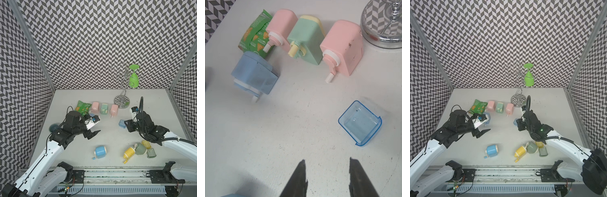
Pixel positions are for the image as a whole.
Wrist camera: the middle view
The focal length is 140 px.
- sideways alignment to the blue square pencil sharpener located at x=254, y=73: left by 5.1 in
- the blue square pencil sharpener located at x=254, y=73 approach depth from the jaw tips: 7.7 in
